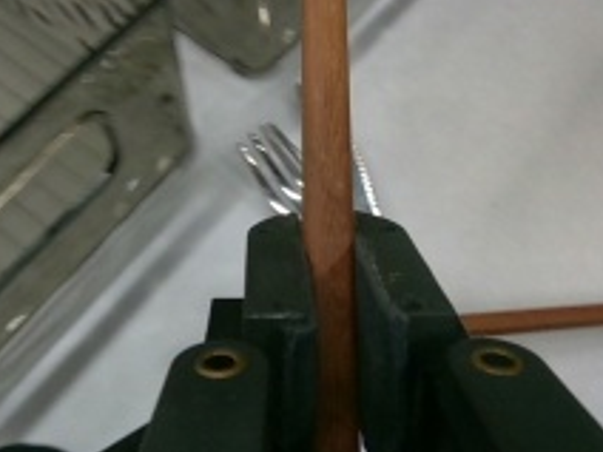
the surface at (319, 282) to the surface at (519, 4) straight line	20.6 centimetres
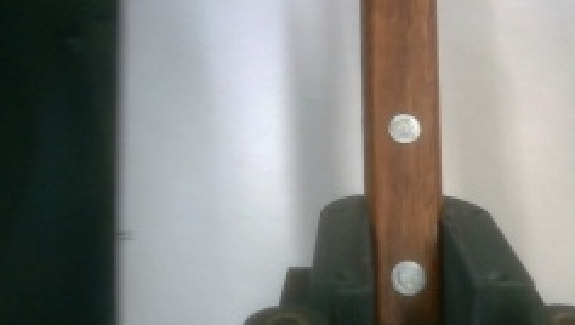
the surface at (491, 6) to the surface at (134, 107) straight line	12.1 centimetres
